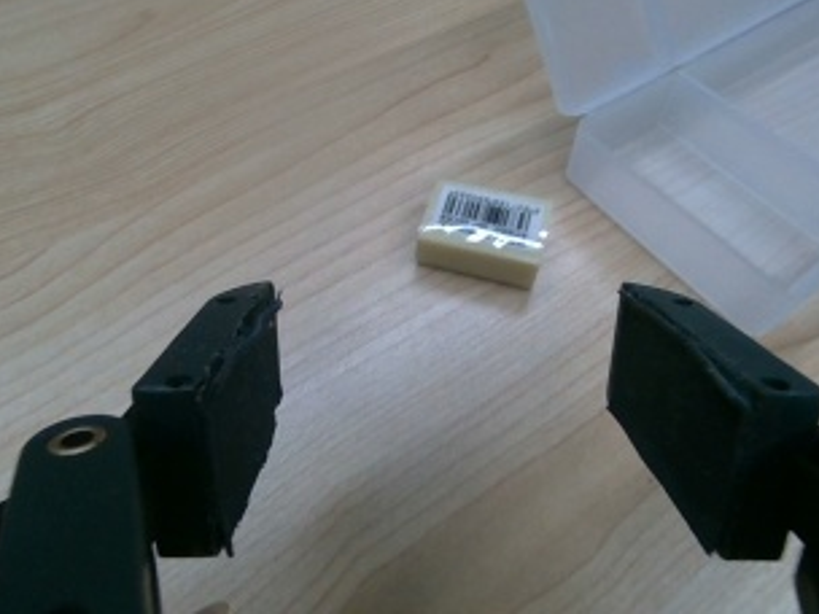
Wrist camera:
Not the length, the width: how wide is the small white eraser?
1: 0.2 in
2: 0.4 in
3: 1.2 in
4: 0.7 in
3
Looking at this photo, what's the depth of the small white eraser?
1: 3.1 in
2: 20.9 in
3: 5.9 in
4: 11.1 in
3
